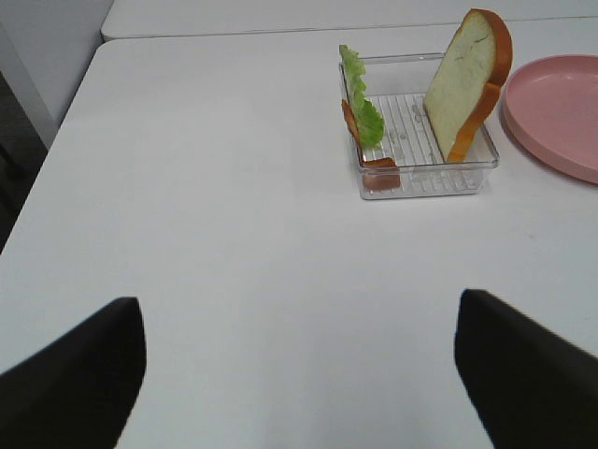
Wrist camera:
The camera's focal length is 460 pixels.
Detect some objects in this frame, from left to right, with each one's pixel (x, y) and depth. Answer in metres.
green lettuce leaf: [369, 123]; 0.500 m
clear plastic basket: [397, 86]; 0.579 m
bread slice: [464, 90]; 0.465 m
pink plate: [550, 108]; 0.551 m

